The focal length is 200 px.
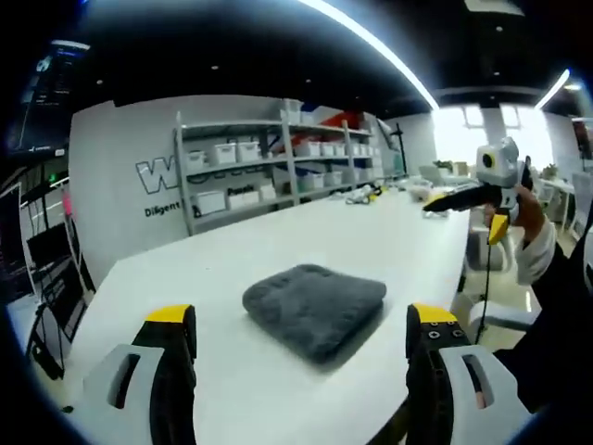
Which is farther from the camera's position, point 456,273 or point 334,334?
point 456,273

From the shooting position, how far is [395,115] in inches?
186.86

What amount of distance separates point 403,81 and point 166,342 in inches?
182.49

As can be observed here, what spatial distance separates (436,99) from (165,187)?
6.371m

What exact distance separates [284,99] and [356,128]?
9.016ft

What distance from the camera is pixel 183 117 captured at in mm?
2221

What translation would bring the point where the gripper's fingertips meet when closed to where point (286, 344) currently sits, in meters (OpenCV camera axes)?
(-0.016, 0.120, 0.113)

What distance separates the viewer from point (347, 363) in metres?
0.196

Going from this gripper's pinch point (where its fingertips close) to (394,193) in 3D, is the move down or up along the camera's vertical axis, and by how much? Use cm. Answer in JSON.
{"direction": "up", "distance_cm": 28.9}

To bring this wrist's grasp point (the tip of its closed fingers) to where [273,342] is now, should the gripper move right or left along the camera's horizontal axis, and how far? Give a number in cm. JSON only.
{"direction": "left", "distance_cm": 3.7}

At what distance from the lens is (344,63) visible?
7.689 ft

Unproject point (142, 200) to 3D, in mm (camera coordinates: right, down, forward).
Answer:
(-2085, -286, 1975)

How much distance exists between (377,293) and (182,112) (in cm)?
318.0

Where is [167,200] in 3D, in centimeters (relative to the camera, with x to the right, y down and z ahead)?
(-180.9, -29.4, 223.3)

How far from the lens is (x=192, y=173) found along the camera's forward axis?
1.927 meters

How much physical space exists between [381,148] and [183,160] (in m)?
4.839

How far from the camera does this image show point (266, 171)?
3220mm

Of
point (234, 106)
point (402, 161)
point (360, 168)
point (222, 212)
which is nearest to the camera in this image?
point (402, 161)

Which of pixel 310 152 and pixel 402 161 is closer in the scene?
pixel 402 161

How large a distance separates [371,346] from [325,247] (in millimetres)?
408

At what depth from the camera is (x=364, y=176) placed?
4.303 m

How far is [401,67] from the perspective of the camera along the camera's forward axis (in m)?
2.036

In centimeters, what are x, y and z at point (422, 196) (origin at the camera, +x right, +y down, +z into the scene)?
(73.0, -15.6, 99.9)

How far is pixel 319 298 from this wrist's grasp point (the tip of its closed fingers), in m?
0.177

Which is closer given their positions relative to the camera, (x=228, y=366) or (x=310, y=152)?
(x=228, y=366)

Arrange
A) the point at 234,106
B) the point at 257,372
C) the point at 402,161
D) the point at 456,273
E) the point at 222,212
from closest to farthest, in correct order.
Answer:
1. the point at 257,372
2. the point at 456,273
3. the point at 402,161
4. the point at 222,212
5. the point at 234,106

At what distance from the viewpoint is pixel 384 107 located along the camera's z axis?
14.040 feet
